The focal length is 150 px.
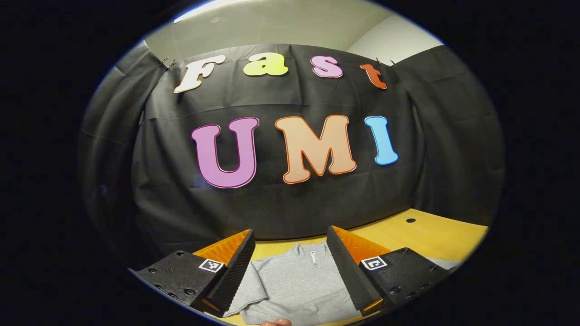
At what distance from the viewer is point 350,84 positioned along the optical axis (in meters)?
0.656

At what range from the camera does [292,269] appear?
0.365 metres

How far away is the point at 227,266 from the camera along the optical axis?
6.8 centimetres

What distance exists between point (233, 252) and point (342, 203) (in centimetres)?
62.6

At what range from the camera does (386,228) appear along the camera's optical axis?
520 millimetres

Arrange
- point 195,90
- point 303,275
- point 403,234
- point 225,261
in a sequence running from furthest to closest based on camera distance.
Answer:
point 195,90 → point 403,234 → point 303,275 → point 225,261

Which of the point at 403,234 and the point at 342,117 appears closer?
the point at 403,234

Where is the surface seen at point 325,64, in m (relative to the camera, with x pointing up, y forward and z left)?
(0.695, 0.653, -0.211)

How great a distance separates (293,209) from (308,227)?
0.130 meters

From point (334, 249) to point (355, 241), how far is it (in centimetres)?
2.1

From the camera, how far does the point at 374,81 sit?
2.220 ft

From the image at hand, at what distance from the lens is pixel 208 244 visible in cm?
55.0

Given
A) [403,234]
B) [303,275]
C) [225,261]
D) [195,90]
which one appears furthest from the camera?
[195,90]

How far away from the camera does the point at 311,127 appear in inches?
24.03

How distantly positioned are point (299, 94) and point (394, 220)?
2.872 feet

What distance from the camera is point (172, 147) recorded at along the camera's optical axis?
0.499 metres

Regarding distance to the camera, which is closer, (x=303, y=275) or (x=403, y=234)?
(x=303, y=275)

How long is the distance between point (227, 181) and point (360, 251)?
0.566 meters

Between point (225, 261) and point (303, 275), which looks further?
point (303, 275)

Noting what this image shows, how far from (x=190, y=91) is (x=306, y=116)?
0.613 metres

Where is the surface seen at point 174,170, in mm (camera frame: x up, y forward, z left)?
(-28, 506, 528)

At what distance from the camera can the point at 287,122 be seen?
1.930 ft

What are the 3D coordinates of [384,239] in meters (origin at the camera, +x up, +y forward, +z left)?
(-0.354, 0.437, -0.396)
